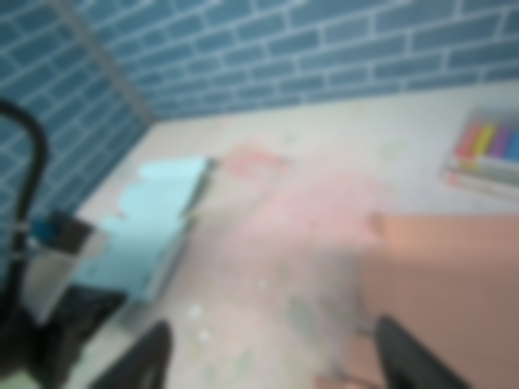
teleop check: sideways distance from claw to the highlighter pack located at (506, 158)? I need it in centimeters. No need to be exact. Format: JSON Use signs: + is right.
{"right_cm": 30}
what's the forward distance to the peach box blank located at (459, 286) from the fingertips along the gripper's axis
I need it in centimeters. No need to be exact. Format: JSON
{"result_cm": 10}
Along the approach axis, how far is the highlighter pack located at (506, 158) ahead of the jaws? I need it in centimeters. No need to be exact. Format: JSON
{"result_cm": 20}
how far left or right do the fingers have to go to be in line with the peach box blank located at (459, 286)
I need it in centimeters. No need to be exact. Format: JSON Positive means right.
{"right_cm": 20}
